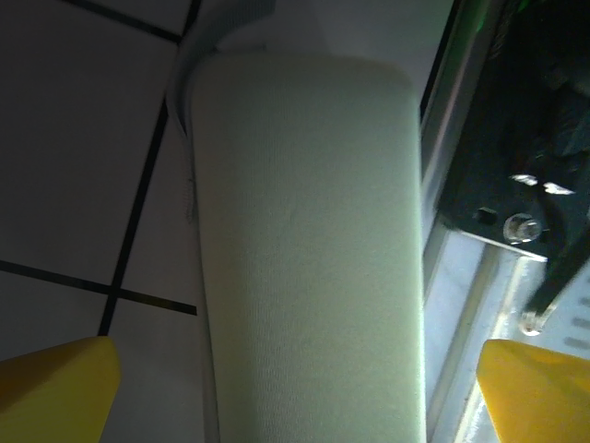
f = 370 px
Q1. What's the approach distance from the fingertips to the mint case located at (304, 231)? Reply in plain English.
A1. 1.0 inches forward.

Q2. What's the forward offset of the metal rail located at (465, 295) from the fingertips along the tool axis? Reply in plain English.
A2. About 2.8 inches, forward only.

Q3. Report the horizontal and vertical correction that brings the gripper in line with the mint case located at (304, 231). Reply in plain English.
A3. Go 0.1 inches right and 0.9 inches up.

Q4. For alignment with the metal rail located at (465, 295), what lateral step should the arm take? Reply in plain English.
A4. 3.1 inches right, roughly.

